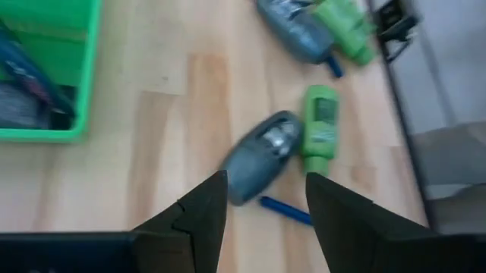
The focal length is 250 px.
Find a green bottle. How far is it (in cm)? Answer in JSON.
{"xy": [323, 129], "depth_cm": 24.5}
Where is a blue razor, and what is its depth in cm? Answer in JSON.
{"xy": [288, 211], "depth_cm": 22.7}
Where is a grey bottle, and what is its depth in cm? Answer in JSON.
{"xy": [262, 155], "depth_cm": 19.8}
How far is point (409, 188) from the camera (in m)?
0.295
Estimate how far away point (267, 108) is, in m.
0.260
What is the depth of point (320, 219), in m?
0.090
